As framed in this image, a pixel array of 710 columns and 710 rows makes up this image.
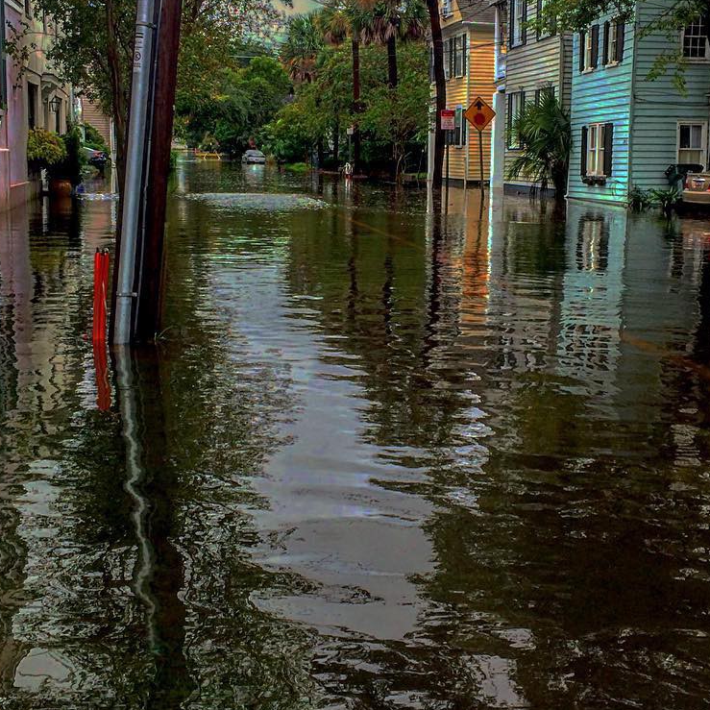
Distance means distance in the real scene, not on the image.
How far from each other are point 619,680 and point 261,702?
1072mm

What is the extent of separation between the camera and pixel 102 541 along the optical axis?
5.57m

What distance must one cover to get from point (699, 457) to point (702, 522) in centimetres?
130

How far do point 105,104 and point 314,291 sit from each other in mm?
15246

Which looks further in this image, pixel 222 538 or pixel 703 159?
pixel 703 159

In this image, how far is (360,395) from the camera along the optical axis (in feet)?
29.4

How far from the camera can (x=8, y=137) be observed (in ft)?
111

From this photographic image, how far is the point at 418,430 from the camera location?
7.86 meters

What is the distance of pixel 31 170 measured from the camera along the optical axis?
4165cm

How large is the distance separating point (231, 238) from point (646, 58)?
1848 cm

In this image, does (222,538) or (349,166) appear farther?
(349,166)

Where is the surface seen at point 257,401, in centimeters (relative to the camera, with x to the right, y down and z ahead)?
(-61, 29, 870)

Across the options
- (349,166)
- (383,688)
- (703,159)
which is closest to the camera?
(383,688)

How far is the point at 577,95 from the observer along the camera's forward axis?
43.9 m

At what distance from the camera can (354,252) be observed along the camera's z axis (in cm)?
2121

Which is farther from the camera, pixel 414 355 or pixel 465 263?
pixel 465 263

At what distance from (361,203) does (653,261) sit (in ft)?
66.6

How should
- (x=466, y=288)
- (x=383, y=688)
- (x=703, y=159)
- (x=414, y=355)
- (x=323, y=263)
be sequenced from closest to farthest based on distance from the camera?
1. (x=383, y=688)
2. (x=414, y=355)
3. (x=466, y=288)
4. (x=323, y=263)
5. (x=703, y=159)

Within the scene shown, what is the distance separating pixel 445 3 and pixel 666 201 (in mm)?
31744

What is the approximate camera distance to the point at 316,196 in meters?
44.3

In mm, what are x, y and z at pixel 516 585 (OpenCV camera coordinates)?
(588, 840, 5054)

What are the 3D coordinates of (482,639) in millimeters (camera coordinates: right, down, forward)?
(414, 922, 4492)

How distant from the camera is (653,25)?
23995 mm
